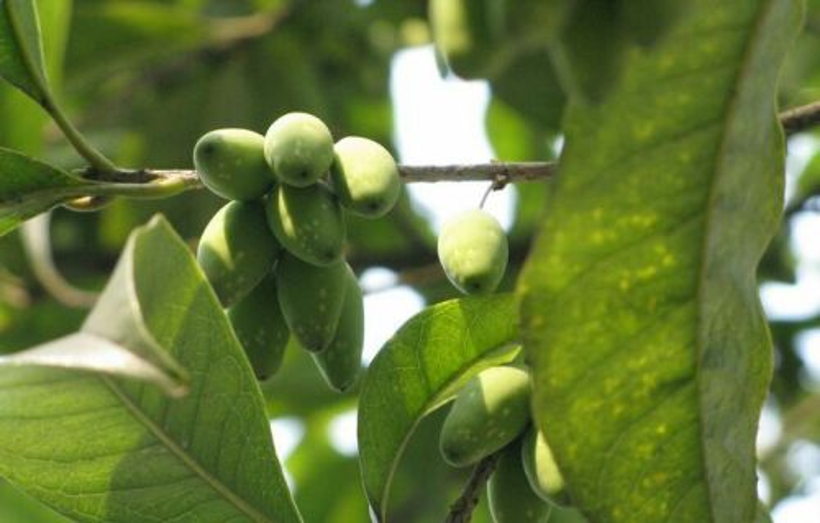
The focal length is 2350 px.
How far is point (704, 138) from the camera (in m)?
0.338
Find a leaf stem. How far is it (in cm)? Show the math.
Location: (77, 138)
Endpoints: (43, 95), (107, 172)
Span in pixels = √((107 - 43)² + (172 - 95)²) = 100 px
Real span ≈ 1.7 cm
Depth = focal length · real span / span in pixels = 2350 · 1.7 / 100 = 40.0 cm
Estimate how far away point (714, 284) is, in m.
0.343
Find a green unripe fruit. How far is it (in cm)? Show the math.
Location: (345, 340)
Endpoints: (335, 389), (355, 274)
Span in pixels = √((355 - 335)² + (389 - 274)²) = 117 px
Real span ≈ 2.0 cm
Depth = focal length · real span / span in pixels = 2350 · 2.0 / 117 = 40.2 cm
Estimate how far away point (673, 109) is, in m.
0.335
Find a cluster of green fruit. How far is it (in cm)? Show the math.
Location: (292, 238)
Endpoints: (286, 117), (332, 386)
Span in pixels = √((332 - 286)² + (386 - 117)²) = 273 px
Real span ≈ 4.5 cm
Depth = focal length · real span / span in pixels = 2350 · 4.5 / 273 = 38.7 cm
